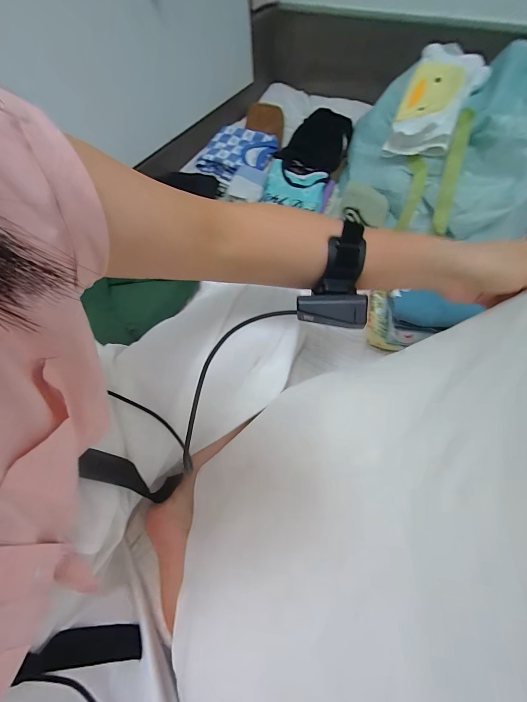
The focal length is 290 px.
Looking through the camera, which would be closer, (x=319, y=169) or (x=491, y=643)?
(x=491, y=643)

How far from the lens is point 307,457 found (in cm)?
39.7

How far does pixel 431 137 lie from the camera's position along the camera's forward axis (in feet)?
1.80

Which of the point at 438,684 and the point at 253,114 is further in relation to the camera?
the point at 253,114

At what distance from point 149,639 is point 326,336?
1.685ft

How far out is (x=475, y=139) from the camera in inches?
20.81

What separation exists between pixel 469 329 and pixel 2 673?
46.4 centimetres

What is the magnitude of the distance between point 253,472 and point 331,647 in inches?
7.60

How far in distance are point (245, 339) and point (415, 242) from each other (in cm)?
23.7

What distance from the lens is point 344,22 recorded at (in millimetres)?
799

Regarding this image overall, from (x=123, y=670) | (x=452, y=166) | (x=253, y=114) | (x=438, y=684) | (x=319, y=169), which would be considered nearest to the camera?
(x=438, y=684)

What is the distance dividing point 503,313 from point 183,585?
481 mm

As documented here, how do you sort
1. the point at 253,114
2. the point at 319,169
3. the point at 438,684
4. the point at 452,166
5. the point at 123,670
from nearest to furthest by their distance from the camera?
1. the point at 438,684
2. the point at 123,670
3. the point at 452,166
4. the point at 319,169
5. the point at 253,114

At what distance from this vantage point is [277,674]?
31.3 centimetres

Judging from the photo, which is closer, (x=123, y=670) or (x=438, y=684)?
(x=438, y=684)

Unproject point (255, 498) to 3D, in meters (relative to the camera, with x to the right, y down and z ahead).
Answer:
(-0.011, 0.197, 0.394)

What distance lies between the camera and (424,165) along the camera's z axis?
1.913 feet

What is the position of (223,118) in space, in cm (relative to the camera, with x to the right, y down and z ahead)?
(-12.6, -73.9, 93.6)

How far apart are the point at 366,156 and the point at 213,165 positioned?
0.37 m

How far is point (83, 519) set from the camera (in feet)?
1.01

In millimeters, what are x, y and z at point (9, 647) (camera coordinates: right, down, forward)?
(-163, 190, 189)

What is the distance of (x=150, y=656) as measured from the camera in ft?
1.20

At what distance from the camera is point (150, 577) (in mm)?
426
